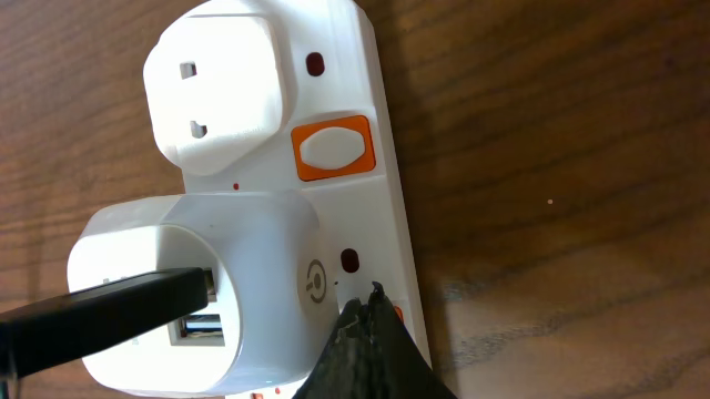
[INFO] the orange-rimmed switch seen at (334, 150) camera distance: 10.0 cm
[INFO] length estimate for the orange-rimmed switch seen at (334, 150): 2.2 cm
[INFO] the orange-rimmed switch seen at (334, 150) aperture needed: 1.5 cm
